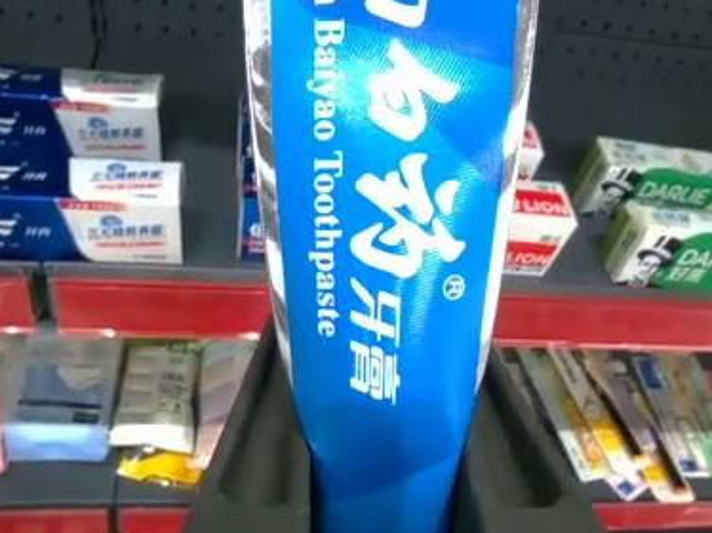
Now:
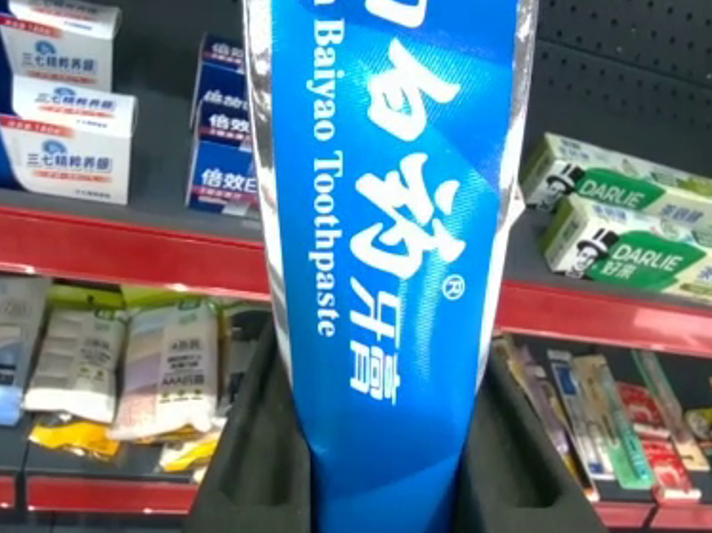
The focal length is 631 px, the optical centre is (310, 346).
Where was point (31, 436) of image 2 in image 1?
[119, 470]
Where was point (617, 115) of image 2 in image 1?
[679, 99]
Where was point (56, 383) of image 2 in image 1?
[138, 418]
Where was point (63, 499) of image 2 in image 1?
[153, 528]
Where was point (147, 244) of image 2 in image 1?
[204, 299]
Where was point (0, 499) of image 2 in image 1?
[98, 531]
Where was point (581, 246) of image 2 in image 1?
[642, 255]
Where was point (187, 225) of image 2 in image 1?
[239, 275]
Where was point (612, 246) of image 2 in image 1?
[676, 252]
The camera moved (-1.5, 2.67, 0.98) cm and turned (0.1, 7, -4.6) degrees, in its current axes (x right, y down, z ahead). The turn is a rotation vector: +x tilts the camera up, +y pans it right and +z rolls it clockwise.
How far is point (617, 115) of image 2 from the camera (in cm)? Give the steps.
Same point in image 1: (679, 99)
Lens distortion: small
Without the rotation = (679, 99) rotated by (-0.1, -7, 4.6) degrees = (599, 141)
Shift in y = 141 - 115 = 26 px
Pixels from centre = 141 - 346 = -205 px
Depth = (focal length × move down - pixels from centre × move ahead) / shift = (631 × 2.67 - (-205) × 0.98) / 26 = (1684.77 - (-200.9)) / 26 = 1885.67 / 26 = 72.5 cm
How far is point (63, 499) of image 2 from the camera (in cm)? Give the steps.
Same point in image 1: (153, 528)
Lens distortion: small
Without the rotation = (153, 528) rotated by (-0.1, -7, 4.6) degrees = (53, 520)
Shift in y = 520 - 499 = 21 px
Pixels from centre = 520 - 346 = 174 px
Depth = (focal length × move down - pixels from centre × move ahead) / shift = (631 × 2.67 - 174 × 0.98) / 21 = (1684.77 - 170.52) / 21 = 1514.25 / 21 = 72.1 cm
